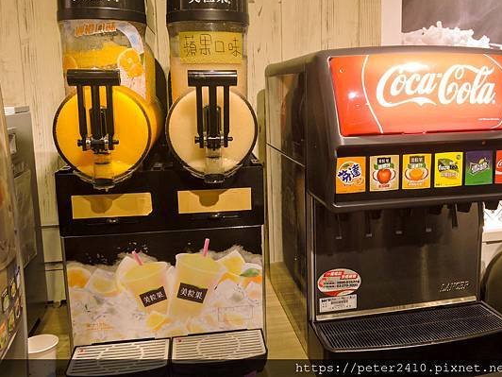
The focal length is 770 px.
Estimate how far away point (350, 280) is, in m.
1.957
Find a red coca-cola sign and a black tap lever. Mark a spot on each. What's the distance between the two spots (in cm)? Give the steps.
Red coca-cola sign: at (429, 92), depth ≈ 179.2 cm
Black tap lever: at (96, 110), depth ≈ 166.3 cm
Gap across the image ≈ 74.4 cm
Depth gap = 179.2 - 166.3 = 12.9 cm
Total distance = sqrt(gap across the image^2 + depth gap^2) = sqrt(74.4^2 + 12.9^2) = 75.5 cm
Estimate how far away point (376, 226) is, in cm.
197.0
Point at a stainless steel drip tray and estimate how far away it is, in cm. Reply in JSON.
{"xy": [410, 329], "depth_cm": 191.2}
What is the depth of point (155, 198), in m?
1.830
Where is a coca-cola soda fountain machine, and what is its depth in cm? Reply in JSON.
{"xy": [393, 195], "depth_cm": 179.5}
